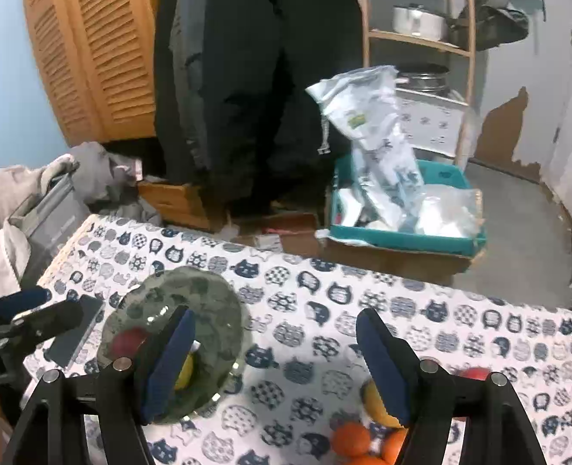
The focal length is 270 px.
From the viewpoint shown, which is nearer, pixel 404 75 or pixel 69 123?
pixel 404 75

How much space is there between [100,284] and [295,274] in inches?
15.30

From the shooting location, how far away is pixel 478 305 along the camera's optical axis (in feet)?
1.040

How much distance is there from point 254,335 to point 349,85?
46.1 centimetres

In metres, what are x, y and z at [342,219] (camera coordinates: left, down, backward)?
(-0.120, -0.028, -0.563)

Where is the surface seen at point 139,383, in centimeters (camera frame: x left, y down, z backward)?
(4.5, 4.6, -6.3)

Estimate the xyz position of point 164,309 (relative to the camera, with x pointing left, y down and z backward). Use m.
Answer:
(0.198, 0.124, -0.389)

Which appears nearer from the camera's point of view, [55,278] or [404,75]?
[55,278]

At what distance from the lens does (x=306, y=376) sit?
0.294m

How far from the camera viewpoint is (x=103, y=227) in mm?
525

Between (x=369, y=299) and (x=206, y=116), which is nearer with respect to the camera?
(x=369, y=299)

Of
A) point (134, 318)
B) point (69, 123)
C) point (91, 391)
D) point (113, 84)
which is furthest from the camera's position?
point (69, 123)

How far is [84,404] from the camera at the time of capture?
5.2 cm

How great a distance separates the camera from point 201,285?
406 millimetres

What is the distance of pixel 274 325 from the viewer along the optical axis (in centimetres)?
33.4

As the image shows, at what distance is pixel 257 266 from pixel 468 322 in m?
0.341

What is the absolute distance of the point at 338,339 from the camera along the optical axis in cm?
32.8

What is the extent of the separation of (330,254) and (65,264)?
608 mm

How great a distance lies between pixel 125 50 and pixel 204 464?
924 mm

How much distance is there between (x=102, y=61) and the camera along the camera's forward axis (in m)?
0.559

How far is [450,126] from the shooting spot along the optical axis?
0.563 m

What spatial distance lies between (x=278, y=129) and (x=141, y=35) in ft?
1.552

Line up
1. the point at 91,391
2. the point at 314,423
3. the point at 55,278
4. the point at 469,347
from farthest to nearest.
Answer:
the point at 55,278
the point at 469,347
the point at 314,423
the point at 91,391
